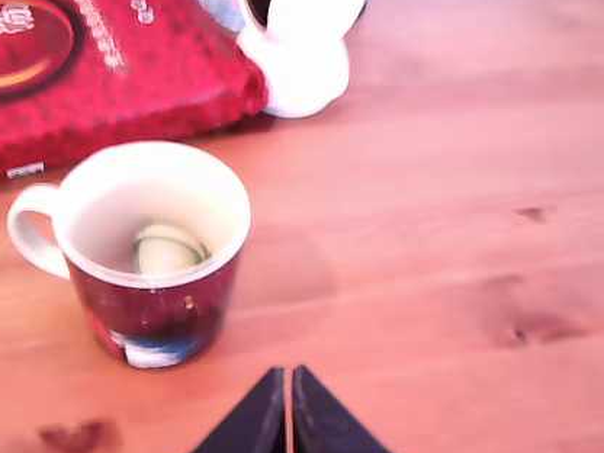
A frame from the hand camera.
Input: How far is the small pale grey-green plastic capsule at pixel (169, 250) located from the surface at (590, 410), in millimeters?
Output: From the small pale grey-green plastic capsule at pixel (169, 250) to the surface at (590, 410) it is 222 mm.
Input: Can you tell if the surface at (251, 424) is closer to the camera than the small pale grey-green plastic capsule at pixel (169, 250)?
Output: Yep
Input: Range to the surface at (198, 42), in millimeters?
Output: The depth at the surface at (198, 42) is 417 mm.
Input: Depth difference? the surface at (61, 163) vs. the surface at (47, 244). Use millimeters.
Output: From the camera, the surface at (61, 163) is more distant than the surface at (47, 244) by 67 mm.
Input: Camera-to-surface at (262, 323) range, in millimeters?
Output: The estimated depth of the surface at (262, 323) from the camera is 340 mm.
Input: The surface at (153, 73) vs the surface at (590, 410): is the first one nearer the camera?
Output: Nope
Input: I want to know how far the surface at (262, 323) is from the surface at (198, 42). Use millimeters.
Output: The straight-line distance between the surface at (262, 323) and the surface at (198, 42) is 190 mm.
Input: Tell me how far it is between the surface at (47, 244) and the surface at (251, 424). Use millimeters.
Output: The surface at (47, 244) and the surface at (251, 424) are 247 mm apart.
